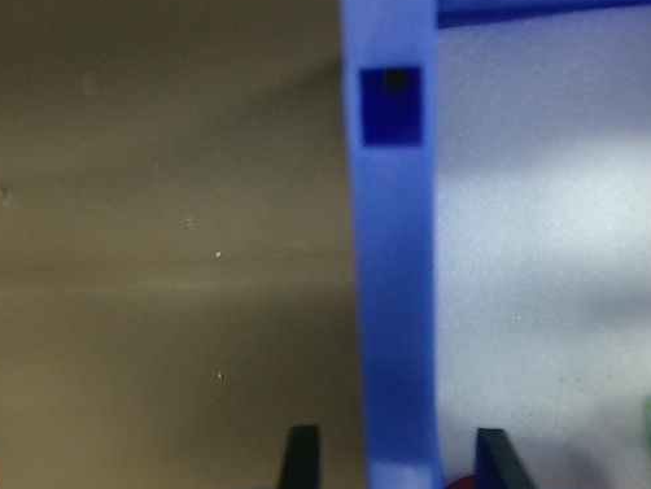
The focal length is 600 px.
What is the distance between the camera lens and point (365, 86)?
0.253 feet

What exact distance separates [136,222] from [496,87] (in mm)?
141

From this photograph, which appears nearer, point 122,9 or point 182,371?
point 122,9

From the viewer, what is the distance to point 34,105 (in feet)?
0.749

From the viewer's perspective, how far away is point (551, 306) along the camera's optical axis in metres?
0.206

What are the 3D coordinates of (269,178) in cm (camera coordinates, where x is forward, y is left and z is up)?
(22.5, 2.1, 2.5)

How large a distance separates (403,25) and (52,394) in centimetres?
24.9

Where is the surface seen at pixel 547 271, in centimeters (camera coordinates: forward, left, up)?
(20.3, -7.6, -0.9)

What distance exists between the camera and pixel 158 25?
214 millimetres

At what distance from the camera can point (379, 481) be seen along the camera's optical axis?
9.8 cm

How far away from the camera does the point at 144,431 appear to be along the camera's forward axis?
0.867ft

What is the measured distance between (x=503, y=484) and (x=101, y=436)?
20.4cm

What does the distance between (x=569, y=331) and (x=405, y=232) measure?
0.494 feet

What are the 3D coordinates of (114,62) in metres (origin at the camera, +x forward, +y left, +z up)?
(0.220, 0.075, 0.065)

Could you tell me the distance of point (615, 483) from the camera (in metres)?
0.220

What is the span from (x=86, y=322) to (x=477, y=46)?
7.32 inches

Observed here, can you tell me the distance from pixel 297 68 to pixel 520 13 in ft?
0.246

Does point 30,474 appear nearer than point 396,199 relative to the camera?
No

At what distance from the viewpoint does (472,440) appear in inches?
8.77

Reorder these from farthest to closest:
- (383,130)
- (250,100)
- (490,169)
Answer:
(250,100) > (490,169) > (383,130)

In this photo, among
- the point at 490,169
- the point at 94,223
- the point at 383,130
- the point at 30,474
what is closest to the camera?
the point at 383,130

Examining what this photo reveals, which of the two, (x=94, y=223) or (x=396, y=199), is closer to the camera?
(x=396, y=199)

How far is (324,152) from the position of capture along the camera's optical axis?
22.0 cm
